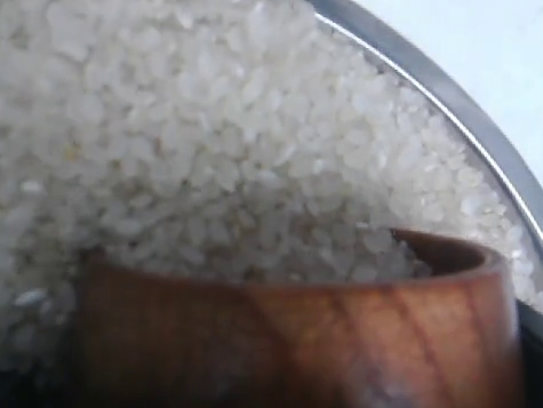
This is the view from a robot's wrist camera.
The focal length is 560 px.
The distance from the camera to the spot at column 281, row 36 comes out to 105 mm.
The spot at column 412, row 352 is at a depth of 71 mm.
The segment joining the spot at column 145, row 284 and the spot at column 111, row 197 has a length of 21 mm.
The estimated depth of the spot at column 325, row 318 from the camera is 68 mm.
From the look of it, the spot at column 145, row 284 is 73 mm from the camera.
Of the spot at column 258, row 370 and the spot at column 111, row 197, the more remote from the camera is the spot at column 111, row 197.
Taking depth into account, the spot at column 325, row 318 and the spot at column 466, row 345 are 22 mm apart.
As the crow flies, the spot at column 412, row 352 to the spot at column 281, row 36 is 63 mm.
